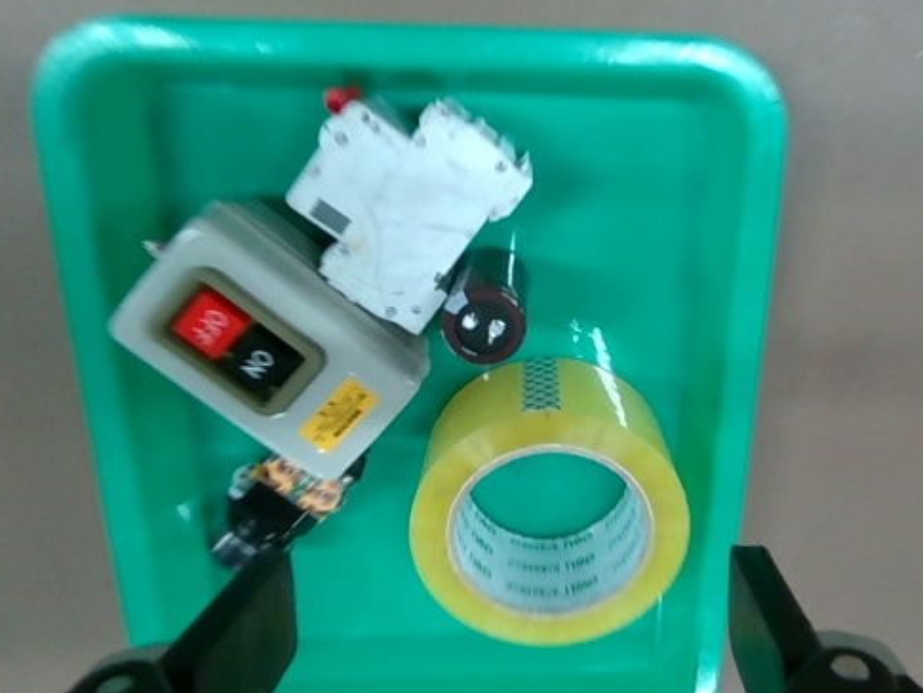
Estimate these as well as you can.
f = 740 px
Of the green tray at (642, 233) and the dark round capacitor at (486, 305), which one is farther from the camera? That's the green tray.
